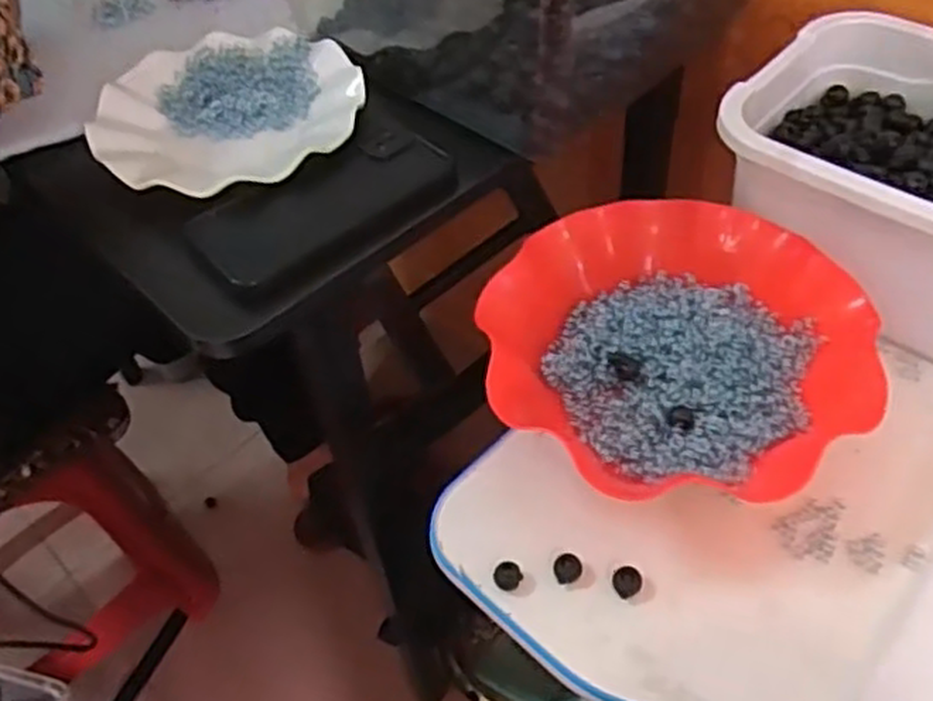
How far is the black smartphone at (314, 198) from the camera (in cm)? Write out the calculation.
Opposite edges: (217, 269), (426, 140)
Actual size across the line of sight ≈ 15.4 cm
Size in the image = √((426 - 217)² + (269 - 140)²) = 246 px
Focal length ≈ 840 px
Depth = focal length · actual size / size in the image = 840 · 15.4 / 246 = 52.6 cm
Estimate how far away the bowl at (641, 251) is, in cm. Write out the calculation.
Opposite edges: (477, 324), (881, 324)
Actual size across the line of sight ≈ 24.8 cm
Size in the image = 881 - 477 = 404 px
Depth = focal length · actual size / size in the image = 840 · 24.8 / 404 = 51.6 cm
